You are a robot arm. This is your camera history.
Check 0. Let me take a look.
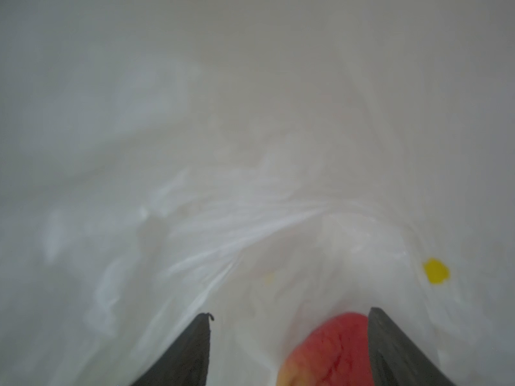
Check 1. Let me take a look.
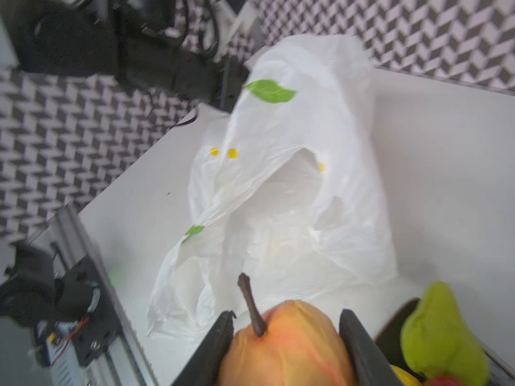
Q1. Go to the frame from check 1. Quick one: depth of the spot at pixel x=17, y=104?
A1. 46.2 cm

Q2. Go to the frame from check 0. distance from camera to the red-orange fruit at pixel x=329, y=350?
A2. 14.7 cm

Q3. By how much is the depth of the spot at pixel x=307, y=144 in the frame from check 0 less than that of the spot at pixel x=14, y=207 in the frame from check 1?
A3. 30.1 cm

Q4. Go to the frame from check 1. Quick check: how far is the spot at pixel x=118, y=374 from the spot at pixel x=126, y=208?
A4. 32.0 cm

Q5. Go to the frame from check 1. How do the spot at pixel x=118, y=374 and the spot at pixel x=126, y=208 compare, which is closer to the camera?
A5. the spot at pixel x=118, y=374

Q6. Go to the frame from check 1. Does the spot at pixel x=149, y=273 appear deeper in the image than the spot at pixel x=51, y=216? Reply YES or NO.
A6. NO

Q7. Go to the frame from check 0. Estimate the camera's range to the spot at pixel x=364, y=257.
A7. 17.4 cm

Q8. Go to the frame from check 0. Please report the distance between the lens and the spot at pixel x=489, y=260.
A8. 15.0 cm

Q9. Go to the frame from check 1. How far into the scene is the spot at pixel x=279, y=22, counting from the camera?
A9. 65.2 cm

